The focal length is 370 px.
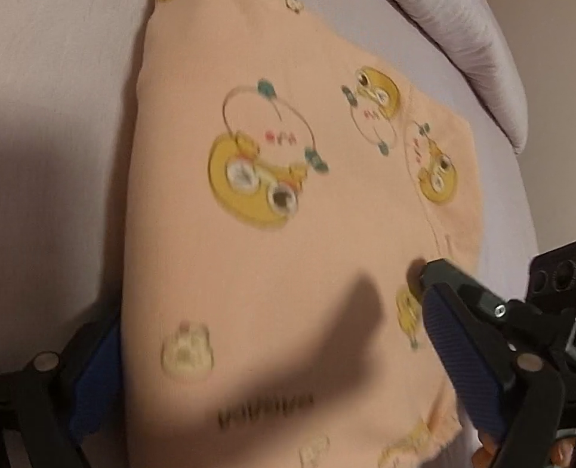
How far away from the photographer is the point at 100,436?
83 millimetres

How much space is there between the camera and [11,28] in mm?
77

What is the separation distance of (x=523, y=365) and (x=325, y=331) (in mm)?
66

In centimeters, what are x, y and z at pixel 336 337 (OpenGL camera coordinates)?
(1.7, -3.6, -12.3)

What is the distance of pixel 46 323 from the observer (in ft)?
0.265

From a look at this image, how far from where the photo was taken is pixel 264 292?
10.7cm

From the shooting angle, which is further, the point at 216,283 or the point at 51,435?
the point at 216,283

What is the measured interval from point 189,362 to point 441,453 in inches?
9.00

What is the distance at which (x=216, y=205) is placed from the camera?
101mm

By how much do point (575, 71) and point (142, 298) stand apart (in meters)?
1.338

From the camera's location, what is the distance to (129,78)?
4.35 inches

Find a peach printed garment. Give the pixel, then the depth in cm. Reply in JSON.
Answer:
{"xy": [270, 215], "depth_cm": 11.2}

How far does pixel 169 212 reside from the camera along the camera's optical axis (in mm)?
93

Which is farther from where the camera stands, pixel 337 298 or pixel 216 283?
pixel 337 298

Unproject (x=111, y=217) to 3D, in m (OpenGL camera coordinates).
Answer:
(-0.052, 0.004, -0.100)

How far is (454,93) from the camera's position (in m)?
0.386

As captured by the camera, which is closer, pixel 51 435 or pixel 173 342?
pixel 51 435

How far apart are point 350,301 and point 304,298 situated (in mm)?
22
